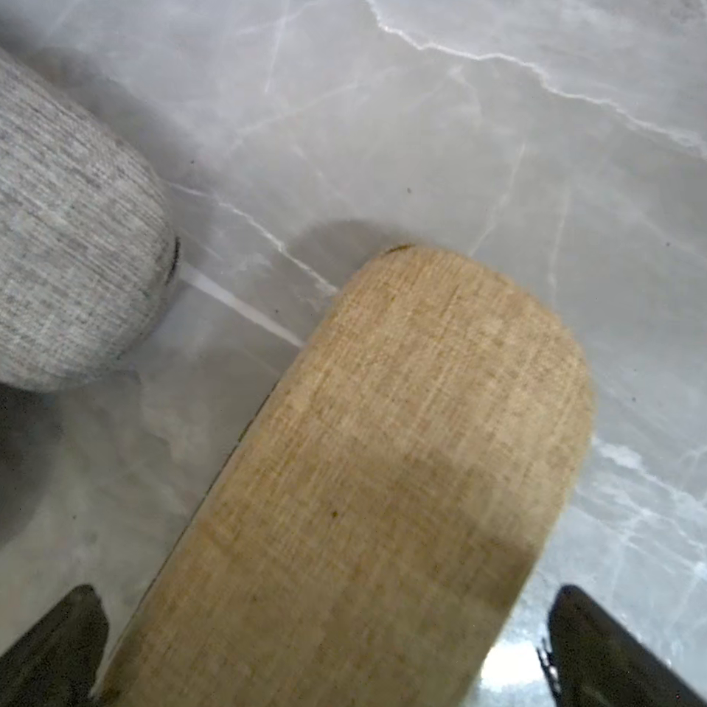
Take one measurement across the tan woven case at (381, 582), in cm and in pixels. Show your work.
Real span ≈ 5.8 cm
Opposite edges: (212, 486), (492, 646)
Apparent span = √((492 − 212)² + (646 − 486)²) = 322 px
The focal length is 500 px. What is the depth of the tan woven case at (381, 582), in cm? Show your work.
Distance from the camera = focal length × real span ÷ apparent span = 500 × 5.8 ÷ 322 = 9.0 cm
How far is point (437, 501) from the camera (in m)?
0.09
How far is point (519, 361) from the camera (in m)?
0.10
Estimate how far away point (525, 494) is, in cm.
9.4
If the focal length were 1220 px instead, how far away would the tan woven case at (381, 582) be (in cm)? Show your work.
Distance from the camera = focal length × real span ÷ apparent span = 1220 × 5.8 ÷ 322 = 22.0 cm
